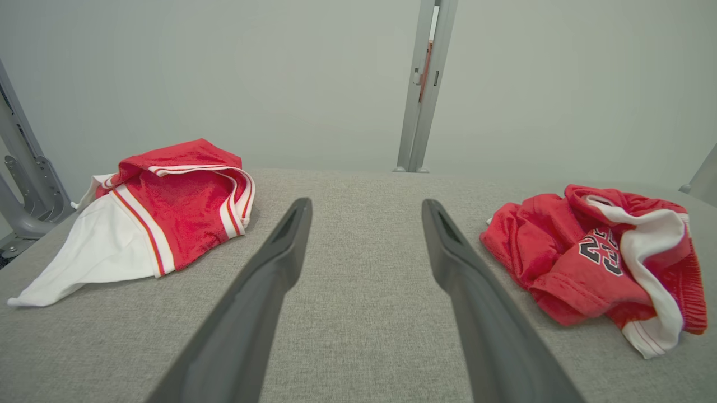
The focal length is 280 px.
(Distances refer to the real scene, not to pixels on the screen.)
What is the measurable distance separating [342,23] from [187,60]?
35.8 cm

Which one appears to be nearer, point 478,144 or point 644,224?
point 644,224

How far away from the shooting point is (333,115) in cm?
69.0

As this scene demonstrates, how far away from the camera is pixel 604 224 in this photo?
9.61 inches

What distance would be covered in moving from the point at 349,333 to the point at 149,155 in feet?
0.91

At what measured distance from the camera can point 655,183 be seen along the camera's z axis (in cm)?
86.1

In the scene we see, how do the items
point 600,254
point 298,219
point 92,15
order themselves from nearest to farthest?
point 298,219 → point 600,254 → point 92,15

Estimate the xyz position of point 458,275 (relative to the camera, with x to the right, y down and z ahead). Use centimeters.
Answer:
(2.8, 2.3, 7.6)

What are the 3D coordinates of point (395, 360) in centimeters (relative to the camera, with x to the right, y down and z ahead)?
(2.7, 12.1, 19.2)

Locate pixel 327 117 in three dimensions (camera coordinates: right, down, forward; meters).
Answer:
(-0.078, -0.189, 0.692)

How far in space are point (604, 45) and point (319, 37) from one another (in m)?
0.69

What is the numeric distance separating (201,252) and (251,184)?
0.295ft

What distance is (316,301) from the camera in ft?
0.74

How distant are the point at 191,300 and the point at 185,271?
0.04m

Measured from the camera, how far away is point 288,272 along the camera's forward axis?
8.0 centimetres

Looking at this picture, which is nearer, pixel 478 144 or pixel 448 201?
pixel 448 201

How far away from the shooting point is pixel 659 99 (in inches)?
28.33

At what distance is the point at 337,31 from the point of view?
597mm

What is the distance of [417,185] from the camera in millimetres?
416

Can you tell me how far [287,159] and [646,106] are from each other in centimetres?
101.3

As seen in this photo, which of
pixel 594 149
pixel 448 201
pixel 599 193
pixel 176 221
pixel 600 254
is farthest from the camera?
pixel 594 149

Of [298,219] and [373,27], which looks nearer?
[298,219]

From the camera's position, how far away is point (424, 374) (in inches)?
7.31
